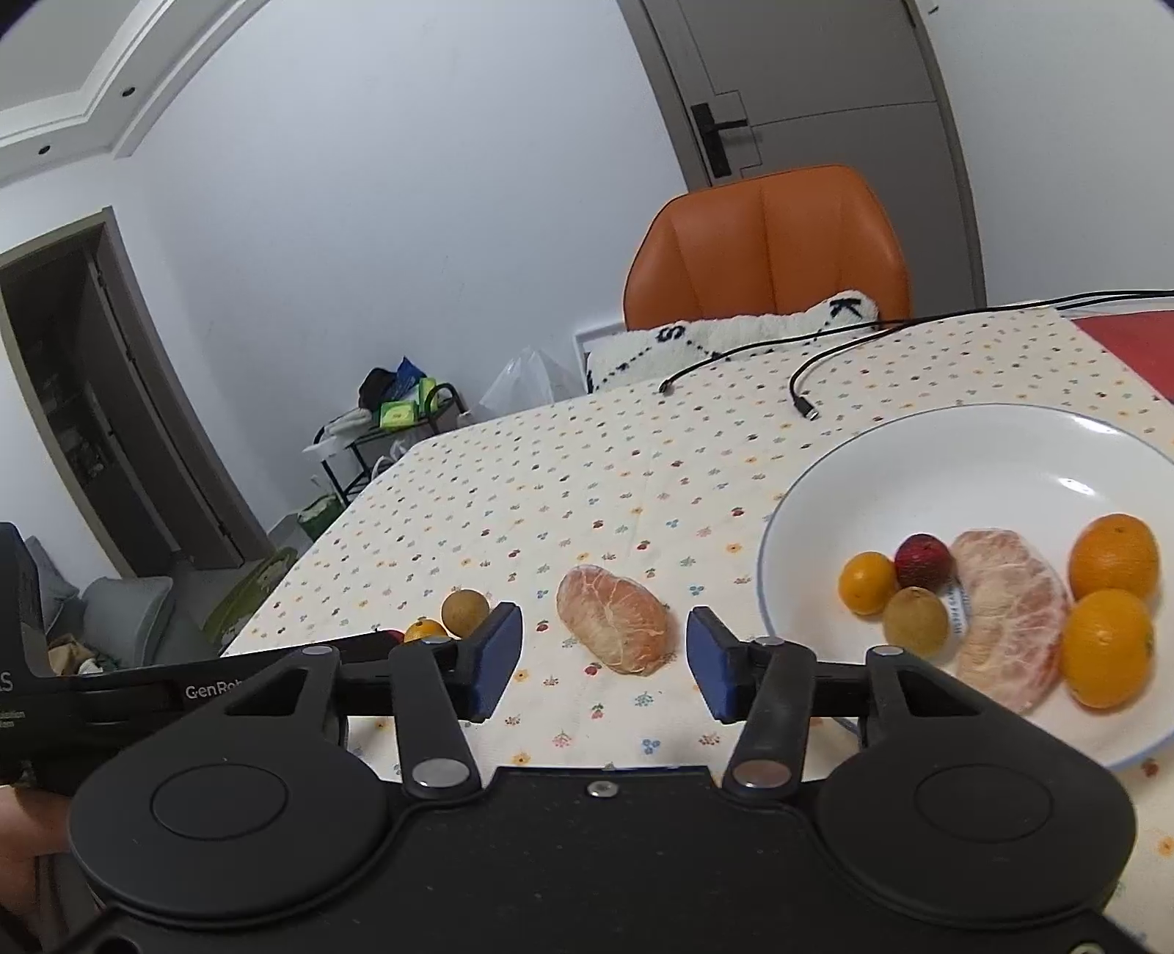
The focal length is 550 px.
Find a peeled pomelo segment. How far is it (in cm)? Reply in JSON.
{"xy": [612, 618], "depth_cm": 23.8}
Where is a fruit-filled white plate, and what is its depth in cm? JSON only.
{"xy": [954, 455], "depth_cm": 23.1}
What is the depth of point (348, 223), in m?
1.679
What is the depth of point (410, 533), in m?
0.417
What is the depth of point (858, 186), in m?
0.643
